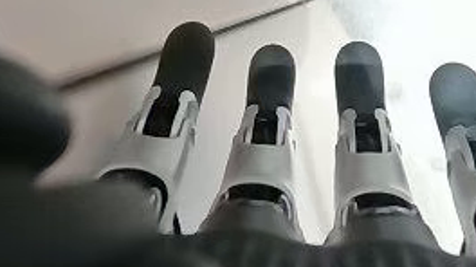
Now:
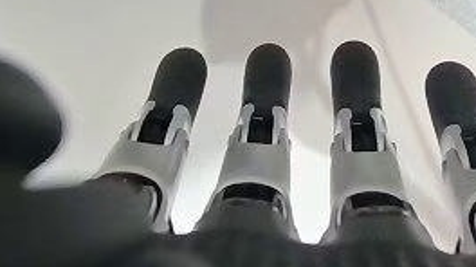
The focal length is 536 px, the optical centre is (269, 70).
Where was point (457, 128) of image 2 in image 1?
on the gripper
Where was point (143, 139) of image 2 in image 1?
on the gripper
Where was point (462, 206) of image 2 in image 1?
on the gripper
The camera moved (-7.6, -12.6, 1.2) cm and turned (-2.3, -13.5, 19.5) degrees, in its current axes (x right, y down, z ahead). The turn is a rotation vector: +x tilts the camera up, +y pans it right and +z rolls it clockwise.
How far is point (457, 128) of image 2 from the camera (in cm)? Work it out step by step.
In image 1: it moves with the camera, so can't triangulate
Estimated depth: about 11.5 cm
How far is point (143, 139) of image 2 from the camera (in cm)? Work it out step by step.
In image 1: it moves with the camera, so can't triangulate
Estimated depth: about 11.0 cm
